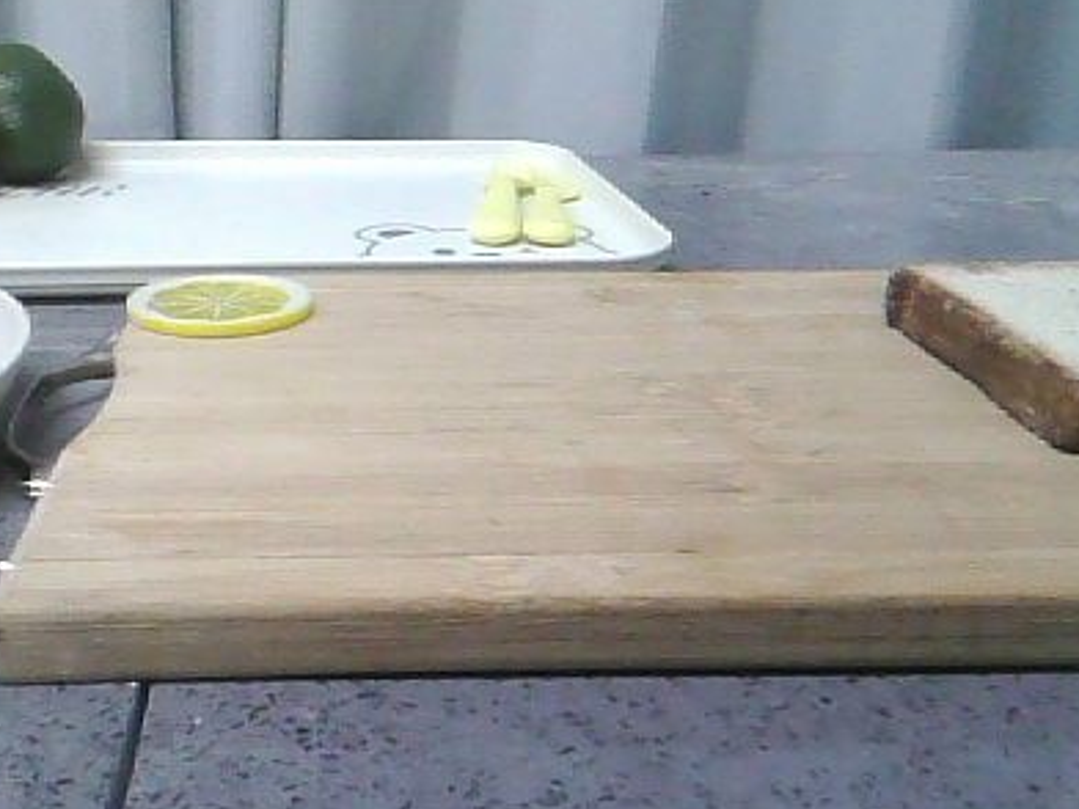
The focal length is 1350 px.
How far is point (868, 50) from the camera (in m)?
0.816
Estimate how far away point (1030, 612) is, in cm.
25.8
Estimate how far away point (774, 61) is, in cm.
85.5
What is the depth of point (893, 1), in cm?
80.0
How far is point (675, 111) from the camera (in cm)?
82.7
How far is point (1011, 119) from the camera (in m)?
0.887
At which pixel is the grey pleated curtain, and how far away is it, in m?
(851, 1), 0.817 m
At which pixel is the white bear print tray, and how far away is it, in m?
(477, 221), 0.567 m
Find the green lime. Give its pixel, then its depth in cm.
(26, 105), 65.0 cm
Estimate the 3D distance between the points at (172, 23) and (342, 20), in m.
0.098
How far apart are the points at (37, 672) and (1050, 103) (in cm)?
82.6
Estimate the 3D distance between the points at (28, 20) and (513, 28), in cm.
28.5
